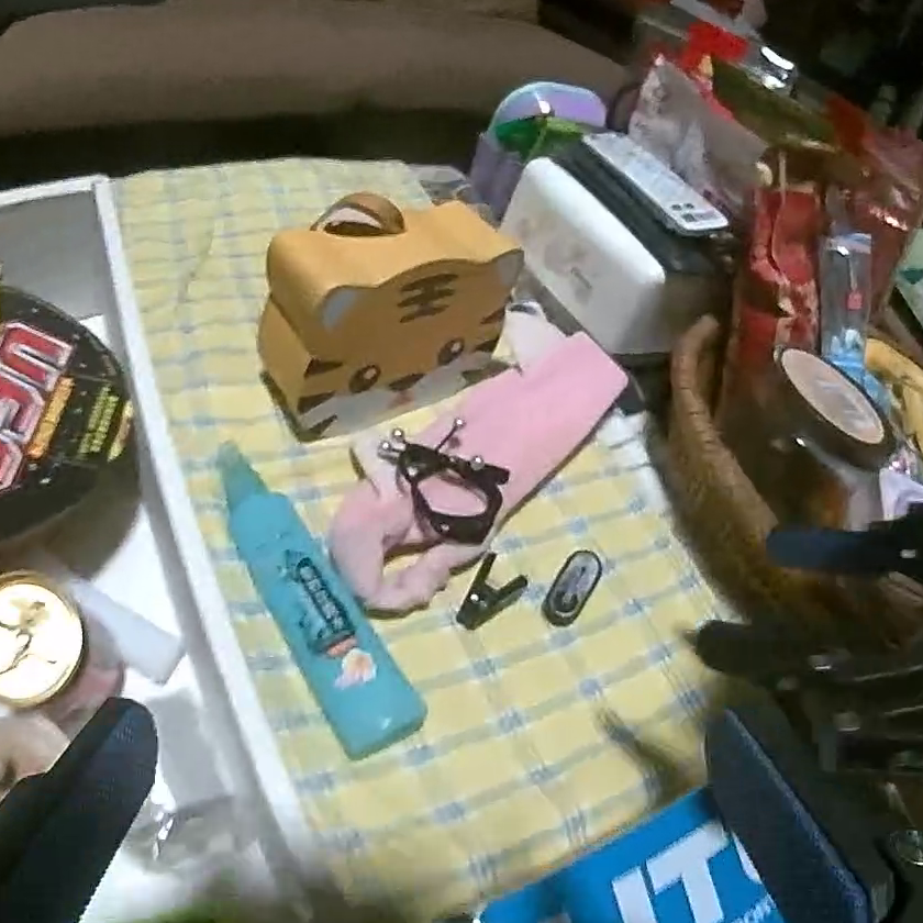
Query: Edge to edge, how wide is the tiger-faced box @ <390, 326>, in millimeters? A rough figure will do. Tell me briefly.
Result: 152 millimeters or so.
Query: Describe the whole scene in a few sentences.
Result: A cluttered surface is covered with a yellow checked cloth holding a tiger-faced box, a teal bottle, a pink fabric item and a few small black items. A white tray with a round black package and a gold-lidded jar is on the left, and a wicker basket full of packets and a jar is on the right. Dark gripper parts show at the lower edges, and a brown cushioned seat is in the background.
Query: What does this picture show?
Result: It shows assorted household items, including a tiger-faced box and a teal bottle, on a yellow checked cloth between a white tray and a wicker basket.
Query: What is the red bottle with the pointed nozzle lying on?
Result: The bottle with the pointed nozzle is teal, not red, and it lies on the yellow checked cloth.
